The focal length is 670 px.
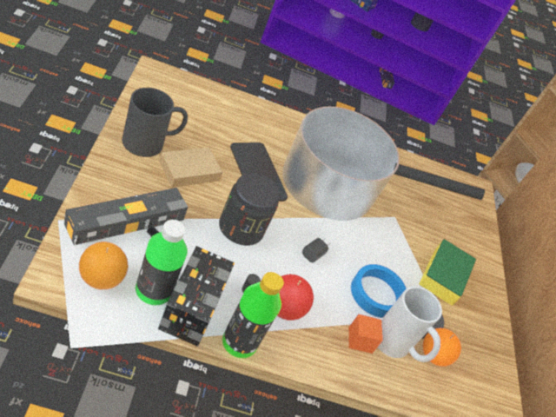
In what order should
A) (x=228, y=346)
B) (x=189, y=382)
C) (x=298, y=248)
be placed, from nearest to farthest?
(x=228, y=346) → (x=298, y=248) → (x=189, y=382)

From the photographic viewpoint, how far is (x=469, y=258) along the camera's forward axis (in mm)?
1271

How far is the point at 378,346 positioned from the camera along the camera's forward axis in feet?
3.534

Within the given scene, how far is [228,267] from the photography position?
102.4cm

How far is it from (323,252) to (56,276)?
1.476 feet

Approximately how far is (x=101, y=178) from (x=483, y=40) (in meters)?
1.983

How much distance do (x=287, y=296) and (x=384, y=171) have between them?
40.5cm

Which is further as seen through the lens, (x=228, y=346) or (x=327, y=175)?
(x=327, y=175)

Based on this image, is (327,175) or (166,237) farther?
(327,175)

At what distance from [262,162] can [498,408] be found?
2.003ft

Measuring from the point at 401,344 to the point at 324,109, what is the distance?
19.15 inches

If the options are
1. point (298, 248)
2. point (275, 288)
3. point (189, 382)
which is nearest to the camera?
point (275, 288)

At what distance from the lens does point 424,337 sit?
45.16 inches

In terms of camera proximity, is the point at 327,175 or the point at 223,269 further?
the point at 327,175

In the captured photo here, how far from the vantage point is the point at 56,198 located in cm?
203.9

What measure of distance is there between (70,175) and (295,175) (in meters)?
1.103

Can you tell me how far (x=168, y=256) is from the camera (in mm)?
943

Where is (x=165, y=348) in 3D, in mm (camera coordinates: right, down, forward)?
(-170, 211, 1005)

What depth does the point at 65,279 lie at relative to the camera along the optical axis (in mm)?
1001

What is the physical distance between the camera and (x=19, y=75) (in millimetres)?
2342

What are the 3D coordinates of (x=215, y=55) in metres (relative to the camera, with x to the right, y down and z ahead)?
(-0.261, -0.644, 2.800)

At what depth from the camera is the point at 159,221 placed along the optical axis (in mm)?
1114

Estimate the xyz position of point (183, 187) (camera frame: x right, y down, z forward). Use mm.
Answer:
(-170, -38, 1205)
